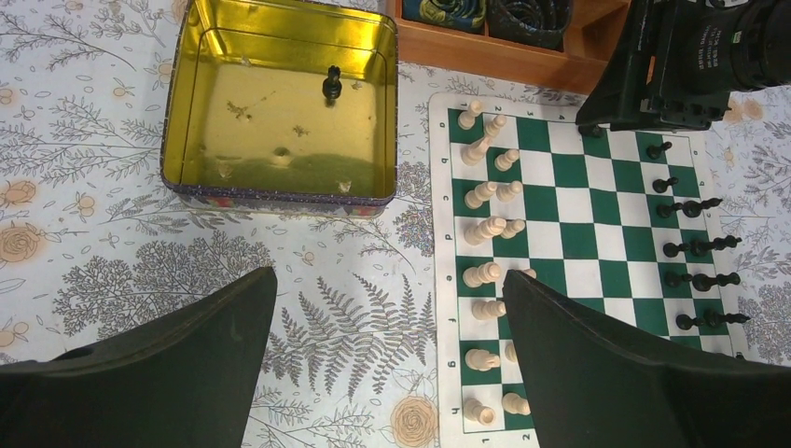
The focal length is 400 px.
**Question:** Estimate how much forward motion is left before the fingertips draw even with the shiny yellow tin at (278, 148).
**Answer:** 194 mm

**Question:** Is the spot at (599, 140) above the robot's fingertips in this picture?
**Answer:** Yes

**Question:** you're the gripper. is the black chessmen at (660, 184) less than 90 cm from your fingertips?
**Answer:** Yes

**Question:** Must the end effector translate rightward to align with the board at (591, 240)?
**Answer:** Yes

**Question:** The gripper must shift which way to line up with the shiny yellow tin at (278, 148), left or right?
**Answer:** Left

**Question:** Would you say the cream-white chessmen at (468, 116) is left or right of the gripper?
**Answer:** Right

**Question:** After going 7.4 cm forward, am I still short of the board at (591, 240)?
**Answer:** Yes

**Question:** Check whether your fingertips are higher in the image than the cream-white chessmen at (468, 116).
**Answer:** No

